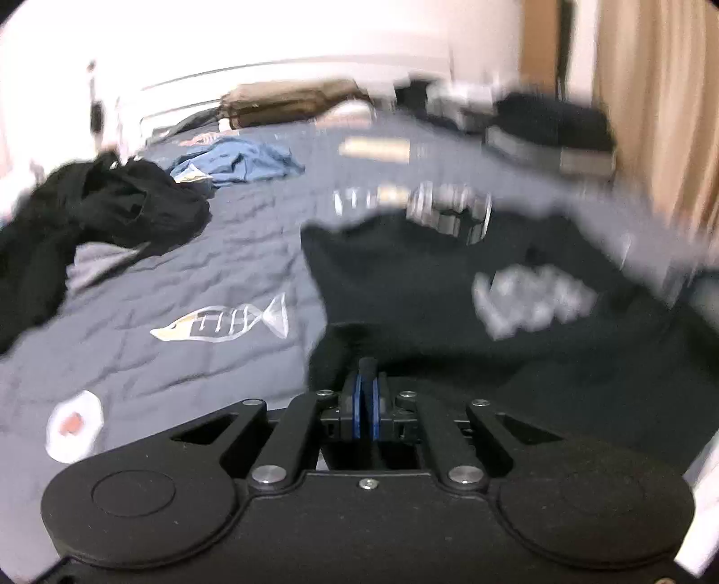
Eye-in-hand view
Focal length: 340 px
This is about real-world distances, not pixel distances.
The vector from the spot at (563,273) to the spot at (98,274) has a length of 23.4 inches.
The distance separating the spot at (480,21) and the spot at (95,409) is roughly 94.5 inches.
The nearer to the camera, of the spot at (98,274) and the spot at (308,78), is the spot at (98,274).
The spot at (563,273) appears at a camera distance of 14.5 inches.
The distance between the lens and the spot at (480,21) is 58.4 inches.
